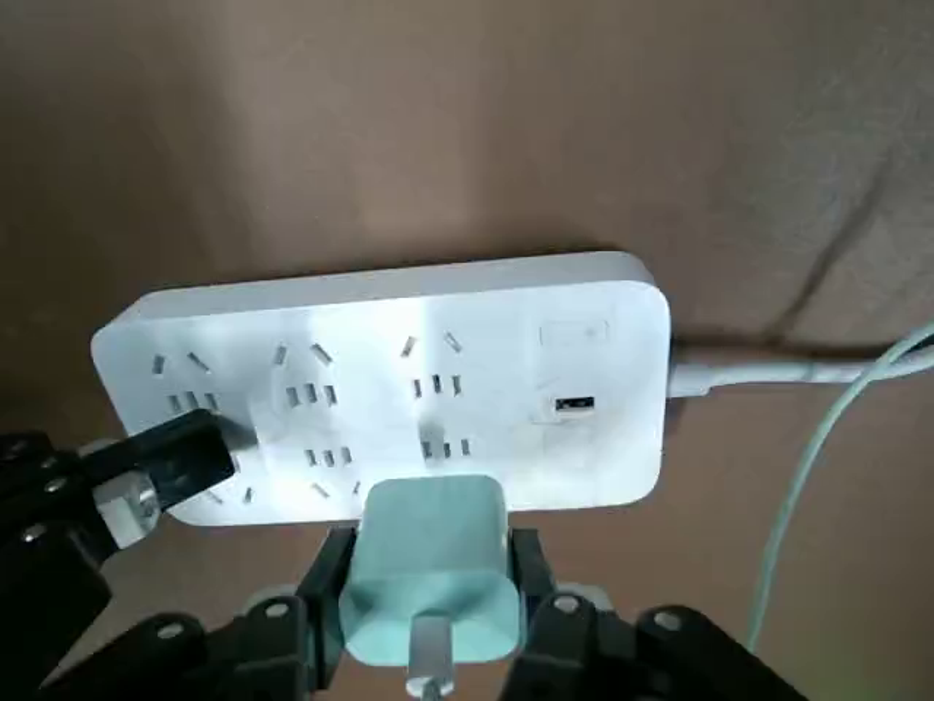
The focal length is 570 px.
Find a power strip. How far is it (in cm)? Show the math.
Location: (517, 371)
Endpoints: (120, 416), (666, 374)
Span in the image = sqrt((666 - 120)^2 + (416 - 374)^2) = 548 px
Real span ≈ 18.1 cm
Distance from the camera = focal length * real span / span in the image = 570 * 18.1 / 548 = 18.8 cm
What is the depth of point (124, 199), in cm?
18.1
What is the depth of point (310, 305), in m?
0.170
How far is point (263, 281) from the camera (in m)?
0.191
